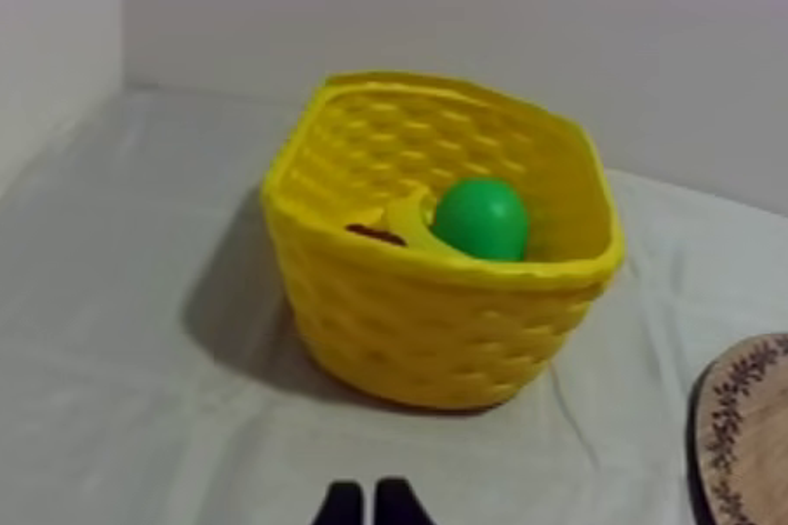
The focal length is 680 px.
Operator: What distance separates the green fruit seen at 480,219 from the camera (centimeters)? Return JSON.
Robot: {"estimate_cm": 43.9}
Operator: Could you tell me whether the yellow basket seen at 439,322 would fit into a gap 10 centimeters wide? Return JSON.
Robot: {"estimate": false}
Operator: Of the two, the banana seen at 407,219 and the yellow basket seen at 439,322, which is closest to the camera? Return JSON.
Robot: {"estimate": "yellow basket"}
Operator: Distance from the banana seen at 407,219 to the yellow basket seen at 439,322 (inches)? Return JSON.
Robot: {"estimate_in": 6.1}
